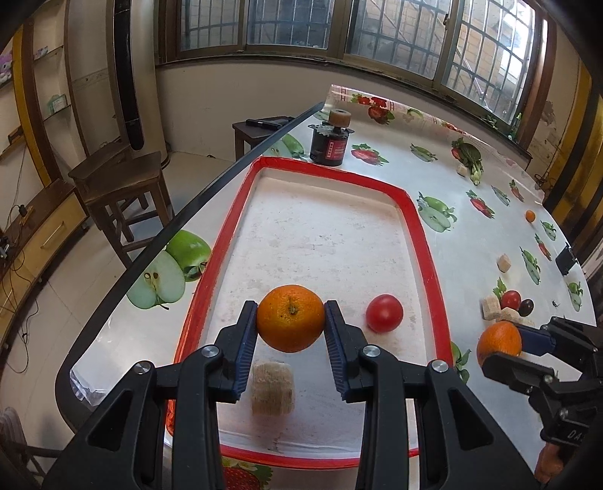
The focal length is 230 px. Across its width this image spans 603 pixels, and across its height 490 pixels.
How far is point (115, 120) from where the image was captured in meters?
1.283

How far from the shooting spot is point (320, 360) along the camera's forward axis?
16.5 cm

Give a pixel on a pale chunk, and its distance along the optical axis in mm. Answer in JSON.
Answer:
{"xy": [272, 388], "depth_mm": 125}

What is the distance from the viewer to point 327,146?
0.336 m

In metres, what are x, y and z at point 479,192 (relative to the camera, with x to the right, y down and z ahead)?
(0.446, -0.128, 0.401)

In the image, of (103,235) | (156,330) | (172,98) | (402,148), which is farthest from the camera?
(172,98)

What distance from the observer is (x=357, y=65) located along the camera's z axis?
1022 mm

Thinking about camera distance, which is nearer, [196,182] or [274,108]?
[274,108]

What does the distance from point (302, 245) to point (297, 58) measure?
137.6 centimetres

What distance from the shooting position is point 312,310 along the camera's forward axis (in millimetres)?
108

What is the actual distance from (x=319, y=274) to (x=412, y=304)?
0.332 feet

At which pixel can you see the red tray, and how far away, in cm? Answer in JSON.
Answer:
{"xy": [422, 241], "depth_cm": 23.2}

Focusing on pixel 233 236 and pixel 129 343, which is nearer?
pixel 129 343

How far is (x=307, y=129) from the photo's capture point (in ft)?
1.361

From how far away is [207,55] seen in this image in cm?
119.0

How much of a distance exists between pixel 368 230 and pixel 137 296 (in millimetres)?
251

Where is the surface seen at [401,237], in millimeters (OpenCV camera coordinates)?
(139, -12, 265)

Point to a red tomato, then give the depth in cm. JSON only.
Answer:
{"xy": [384, 314], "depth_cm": 16.9}

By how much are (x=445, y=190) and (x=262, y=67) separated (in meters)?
1.364

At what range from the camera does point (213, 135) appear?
162.9 centimetres
